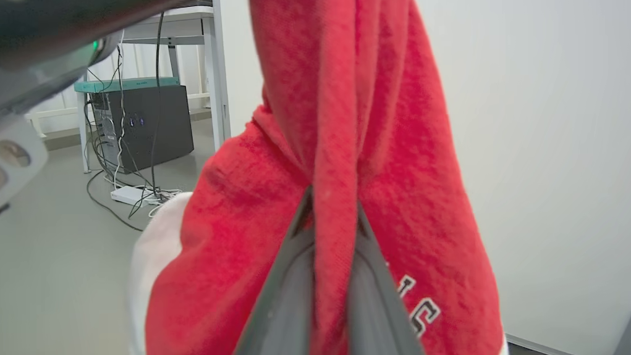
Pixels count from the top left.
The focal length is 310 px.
camera-nearest of the surface at (4, 297) and the surface at (162, 108) ... The surface at (4, 297).
viewer distance to the surface at (198, 126) ... 9.5 feet.
the surface at (115, 348) vs the surface at (62, 134) nearer ... The surface at (115, 348).
line length the surface at (198, 126) to the surface at (115, 348) ... 8.0 feet.
d(the surface at (595, 278), the surface at (82, 181)) ... 7.1 feet.
viewer distance to the surface at (595, 278) ... 1.7 feet.
range to the surface at (82, 181) ... 5.6 feet.
